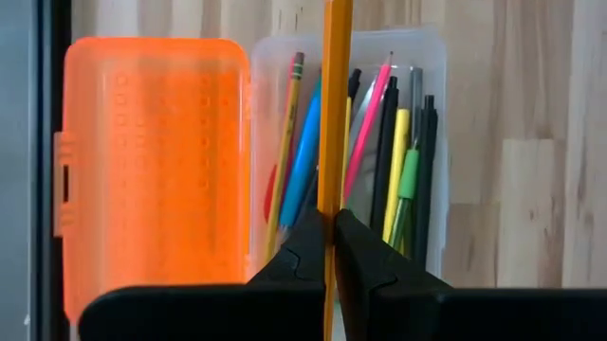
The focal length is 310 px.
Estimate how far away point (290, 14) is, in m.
0.250
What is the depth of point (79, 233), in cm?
23.0
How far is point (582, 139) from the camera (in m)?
0.221
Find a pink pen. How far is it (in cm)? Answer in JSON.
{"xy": [384, 71], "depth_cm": 22.7}
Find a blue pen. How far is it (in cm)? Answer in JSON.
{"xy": [310, 132], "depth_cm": 22.9}
